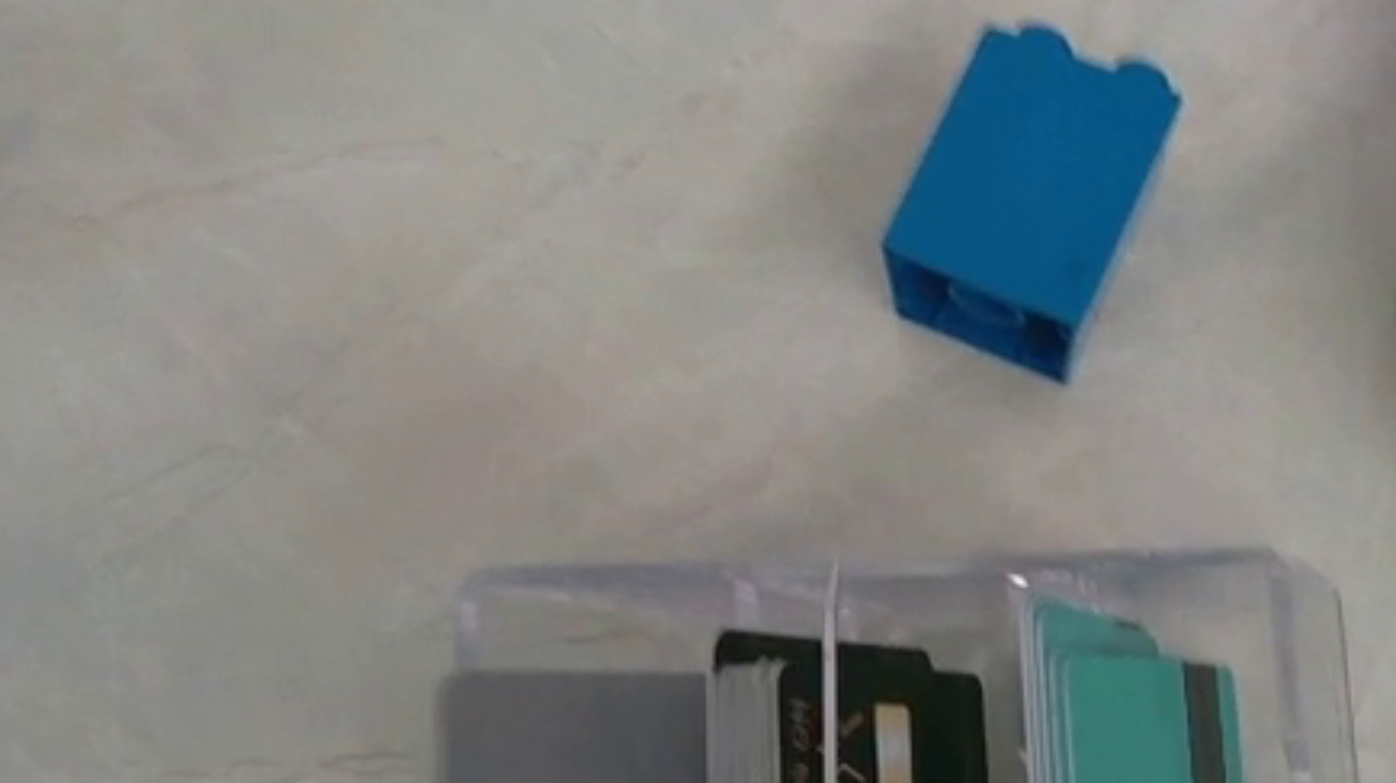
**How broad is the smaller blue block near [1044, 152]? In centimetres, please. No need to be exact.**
3 centimetres

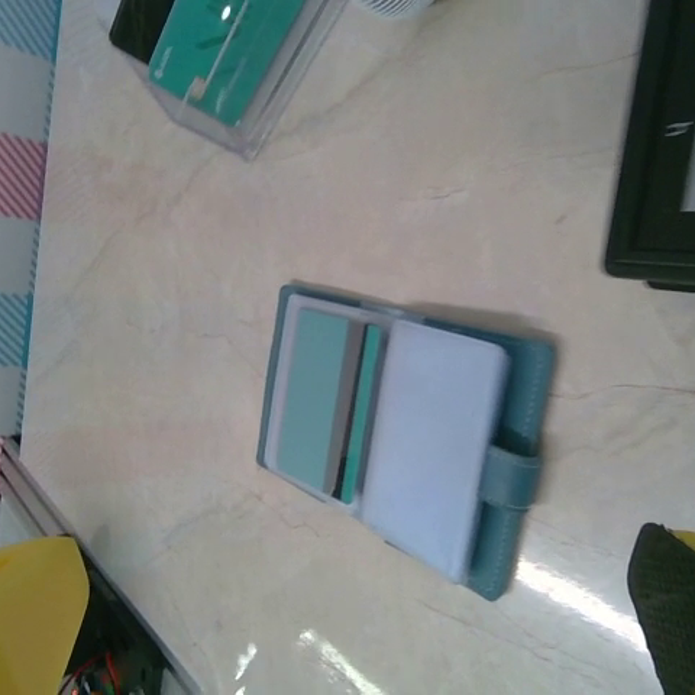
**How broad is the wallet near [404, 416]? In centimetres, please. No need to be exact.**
10 centimetres

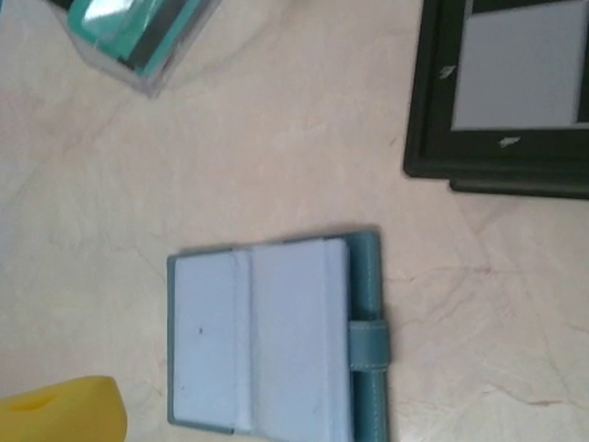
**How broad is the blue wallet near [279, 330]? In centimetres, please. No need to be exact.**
10 centimetres

